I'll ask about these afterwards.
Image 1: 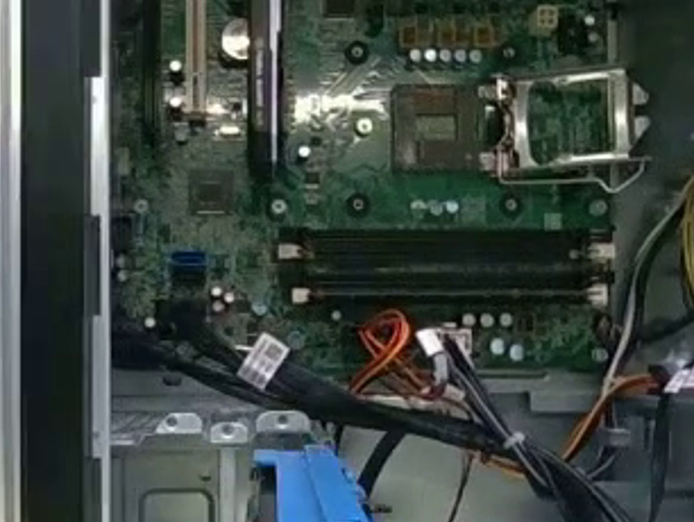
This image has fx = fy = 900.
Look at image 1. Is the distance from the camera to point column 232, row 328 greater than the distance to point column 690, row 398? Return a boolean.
true
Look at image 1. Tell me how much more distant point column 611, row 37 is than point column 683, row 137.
Close to 0.065 m.
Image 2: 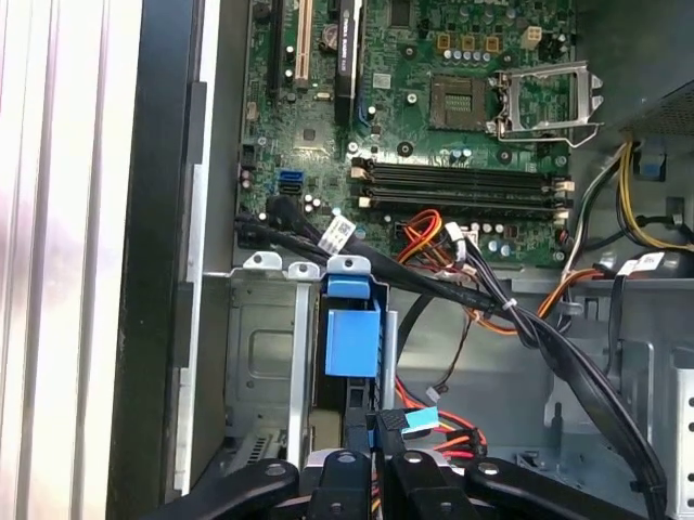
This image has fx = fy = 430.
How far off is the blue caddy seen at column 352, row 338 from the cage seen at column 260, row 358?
About 0.168 m apart.
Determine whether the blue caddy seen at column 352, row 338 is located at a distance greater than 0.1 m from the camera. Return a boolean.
true
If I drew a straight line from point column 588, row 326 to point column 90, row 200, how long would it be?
Close to 0.369 m.
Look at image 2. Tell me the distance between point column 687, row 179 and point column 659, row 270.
I'd say 0.161 m.
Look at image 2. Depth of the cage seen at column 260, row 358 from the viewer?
That's 0.321 m.
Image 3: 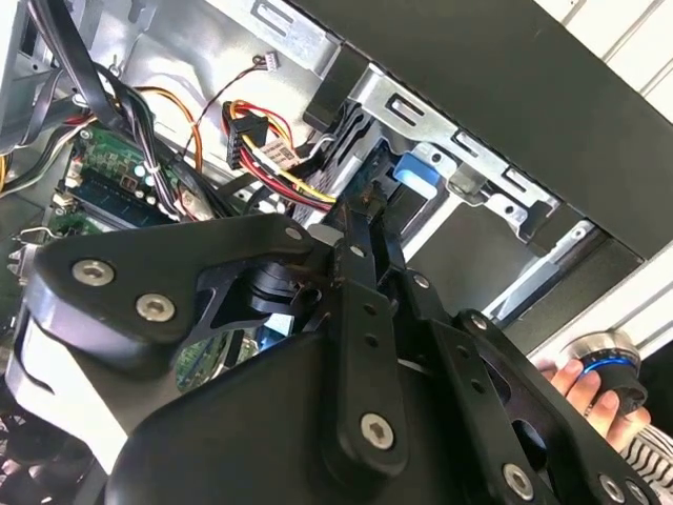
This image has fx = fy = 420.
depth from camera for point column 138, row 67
Around 0.282 m.
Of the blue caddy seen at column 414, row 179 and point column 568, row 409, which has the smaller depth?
point column 568, row 409
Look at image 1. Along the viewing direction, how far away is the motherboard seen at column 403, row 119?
Roughly 0.451 m from the viewpoint.
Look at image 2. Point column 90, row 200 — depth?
It's 0.328 m away.
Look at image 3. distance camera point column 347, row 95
It's roughly 0.128 m from the lens.
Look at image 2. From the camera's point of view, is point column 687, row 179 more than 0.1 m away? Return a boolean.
true
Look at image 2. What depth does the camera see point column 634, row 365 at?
Around 0.241 m.
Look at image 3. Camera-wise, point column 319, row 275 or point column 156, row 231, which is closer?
The nearer one is point column 156, row 231.
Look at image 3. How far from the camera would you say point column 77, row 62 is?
0.167 m from the camera.
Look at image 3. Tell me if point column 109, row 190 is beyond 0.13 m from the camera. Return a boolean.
true
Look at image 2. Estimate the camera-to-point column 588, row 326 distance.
It's about 0.280 m away.
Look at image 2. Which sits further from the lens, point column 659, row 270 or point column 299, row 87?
Point column 299, row 87 is the more distant one.
